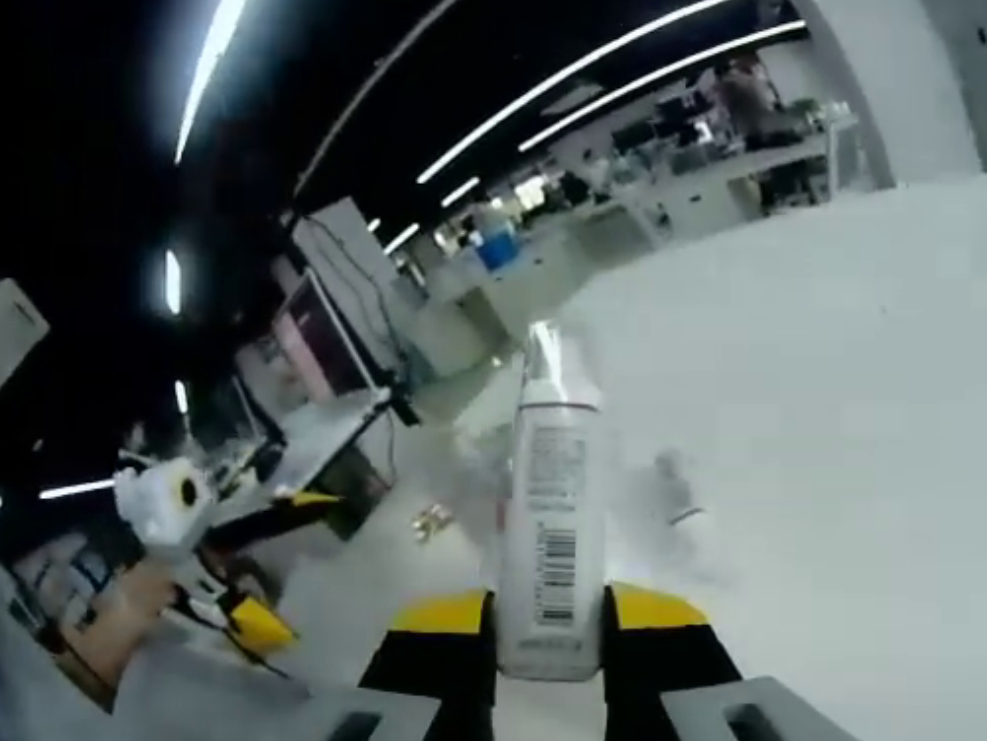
| object width the clamped white bottle (cm) | 3 |
| the clamped white bottle depth from viewpoint (cm) | 11 |
